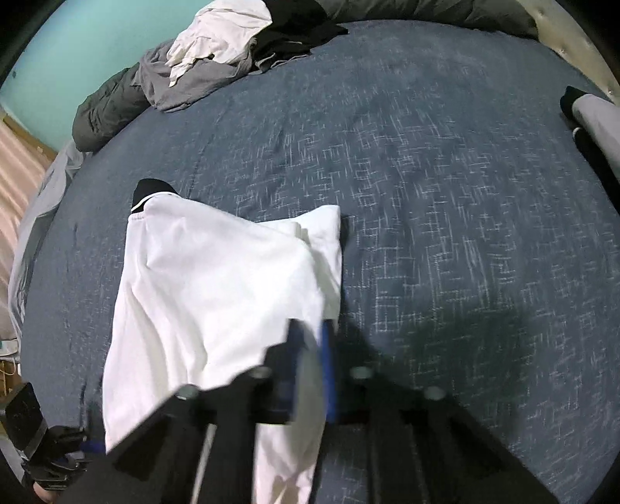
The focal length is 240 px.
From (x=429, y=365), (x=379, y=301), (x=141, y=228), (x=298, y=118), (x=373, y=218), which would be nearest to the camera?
(x=429, y=365)

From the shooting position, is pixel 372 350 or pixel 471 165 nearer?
pixel 372 350

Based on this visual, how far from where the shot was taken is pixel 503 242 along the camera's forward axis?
0.409ft

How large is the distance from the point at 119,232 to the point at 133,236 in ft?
0.409

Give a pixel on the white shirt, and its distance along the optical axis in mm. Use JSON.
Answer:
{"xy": [217, 279], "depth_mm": 156}

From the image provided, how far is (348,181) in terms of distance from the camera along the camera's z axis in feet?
0.589

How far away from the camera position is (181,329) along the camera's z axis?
0.149m

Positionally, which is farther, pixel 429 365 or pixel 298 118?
pixel 298 118

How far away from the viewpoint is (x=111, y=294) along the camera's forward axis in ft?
0.743

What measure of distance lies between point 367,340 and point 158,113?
0.726 meters

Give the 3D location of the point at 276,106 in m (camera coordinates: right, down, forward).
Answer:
(-0.044, -0.207, 0.263)

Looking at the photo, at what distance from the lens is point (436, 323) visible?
0.403 ft

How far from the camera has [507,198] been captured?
134mm

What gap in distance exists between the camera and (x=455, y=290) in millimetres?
126

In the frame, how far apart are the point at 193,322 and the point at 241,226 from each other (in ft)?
0.254

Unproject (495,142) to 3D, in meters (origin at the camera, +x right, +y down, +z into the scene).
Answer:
(0.177, -0.116, 0.153)

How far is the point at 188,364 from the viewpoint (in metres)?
0.139

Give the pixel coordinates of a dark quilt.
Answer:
(104, 113)

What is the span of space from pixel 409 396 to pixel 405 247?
10.4cm
